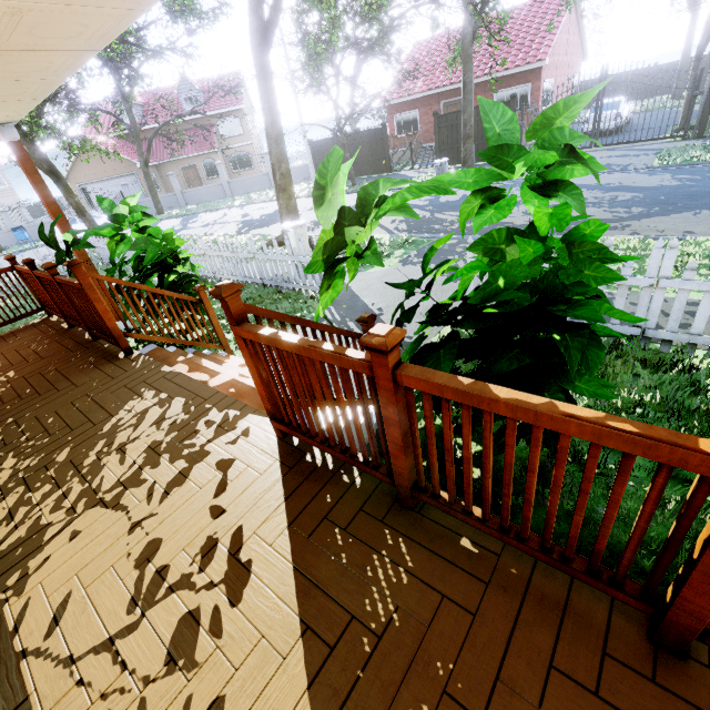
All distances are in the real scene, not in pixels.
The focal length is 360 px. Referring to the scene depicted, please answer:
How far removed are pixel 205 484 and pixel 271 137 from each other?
32.7 feet

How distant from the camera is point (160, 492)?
2.37 metres

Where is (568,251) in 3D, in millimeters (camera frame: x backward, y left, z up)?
(-1841, -1107, 538)

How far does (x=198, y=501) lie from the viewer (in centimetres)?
224

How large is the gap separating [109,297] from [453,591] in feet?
14.4

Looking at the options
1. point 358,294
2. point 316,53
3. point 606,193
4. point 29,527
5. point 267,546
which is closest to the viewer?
point 267,546

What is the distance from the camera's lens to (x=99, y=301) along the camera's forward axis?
3936 mm

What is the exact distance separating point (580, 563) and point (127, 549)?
2.31 m

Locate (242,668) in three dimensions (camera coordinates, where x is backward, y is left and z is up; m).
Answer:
(-1.47, 0.47, -1.30)

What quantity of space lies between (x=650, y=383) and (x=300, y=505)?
3.55 meters

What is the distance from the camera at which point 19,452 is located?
9.98ft

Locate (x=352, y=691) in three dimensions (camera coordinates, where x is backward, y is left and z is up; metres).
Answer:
(-1.35, 0.01, -1.28)

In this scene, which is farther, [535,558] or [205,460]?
[205,460]

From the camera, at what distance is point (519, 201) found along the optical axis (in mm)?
10883

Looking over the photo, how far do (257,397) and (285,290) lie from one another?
506cm

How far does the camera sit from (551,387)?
2.18 metres

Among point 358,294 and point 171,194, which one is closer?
point 358,294

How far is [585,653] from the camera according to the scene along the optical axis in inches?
51.8

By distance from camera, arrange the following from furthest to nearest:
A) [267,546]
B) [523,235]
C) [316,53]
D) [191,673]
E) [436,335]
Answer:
[316,53] → [436,335] → [523,235] → [267,546] → [191,673]

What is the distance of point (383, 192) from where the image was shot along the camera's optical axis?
241 cm

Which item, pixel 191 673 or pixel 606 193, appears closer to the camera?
pixel 191 673

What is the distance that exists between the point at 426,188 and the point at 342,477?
1750 mm

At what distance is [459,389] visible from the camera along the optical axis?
49.7 inches
